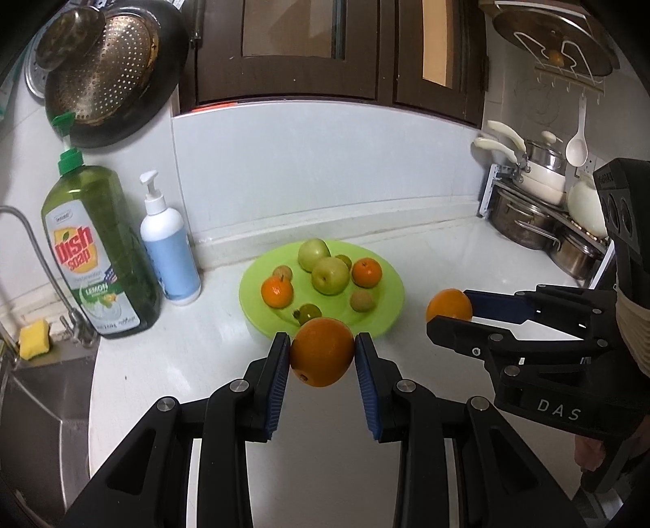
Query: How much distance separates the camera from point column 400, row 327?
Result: 29.7 centimeters
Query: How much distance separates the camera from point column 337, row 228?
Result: 45.0 centimeters
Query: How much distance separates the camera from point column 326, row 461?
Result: 17.1 centimeters
